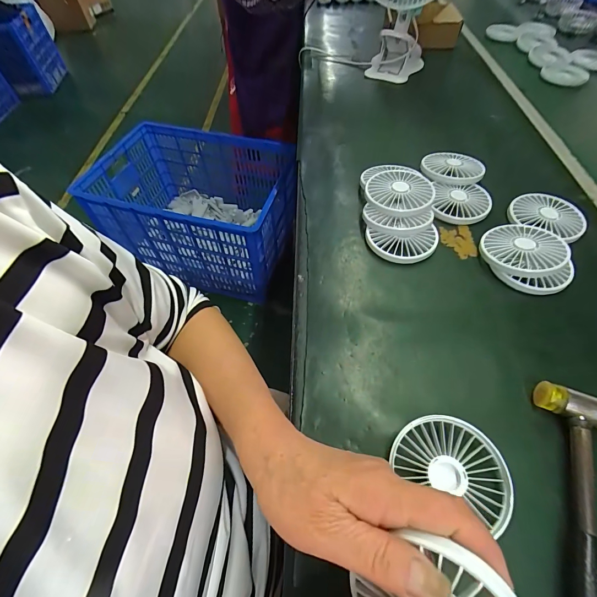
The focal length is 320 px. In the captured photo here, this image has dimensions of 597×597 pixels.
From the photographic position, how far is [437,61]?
748mm

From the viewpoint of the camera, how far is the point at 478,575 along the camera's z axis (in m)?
0.144

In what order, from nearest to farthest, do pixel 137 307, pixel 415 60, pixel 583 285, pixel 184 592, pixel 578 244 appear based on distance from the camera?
1. pixel 184 592
2. pixel 137 307
3. pixel 583 285
4. pixel 578 244
5. pixel 415 60

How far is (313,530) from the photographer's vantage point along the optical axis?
154mm

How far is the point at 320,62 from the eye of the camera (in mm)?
731

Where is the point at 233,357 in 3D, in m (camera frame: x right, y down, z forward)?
(-0.057, 0.052, 0.275)

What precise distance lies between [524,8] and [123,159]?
145.9 cm

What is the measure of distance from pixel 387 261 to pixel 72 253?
32.2cm

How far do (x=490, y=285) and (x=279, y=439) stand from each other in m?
0.311

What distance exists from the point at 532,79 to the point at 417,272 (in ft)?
2.431

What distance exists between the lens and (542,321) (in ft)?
1.100

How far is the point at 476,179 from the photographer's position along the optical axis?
1.479 ft

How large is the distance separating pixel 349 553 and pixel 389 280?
11.06 inches

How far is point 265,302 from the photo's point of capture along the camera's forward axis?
1224 millimetres

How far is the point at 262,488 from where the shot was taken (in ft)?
0.585

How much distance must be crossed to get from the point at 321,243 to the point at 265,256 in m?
0.682

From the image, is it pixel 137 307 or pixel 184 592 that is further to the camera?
pixel 137 307

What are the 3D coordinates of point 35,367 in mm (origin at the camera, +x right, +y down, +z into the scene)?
(-121, 32, 145)

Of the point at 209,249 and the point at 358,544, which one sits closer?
the point at 358,544

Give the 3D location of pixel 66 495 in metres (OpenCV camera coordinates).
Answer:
(-0.103, 0.088, 0.140)

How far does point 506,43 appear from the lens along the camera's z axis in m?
0.849

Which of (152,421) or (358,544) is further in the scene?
(152,421)

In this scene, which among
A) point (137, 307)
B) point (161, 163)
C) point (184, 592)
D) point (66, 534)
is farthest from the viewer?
point (161, 163)
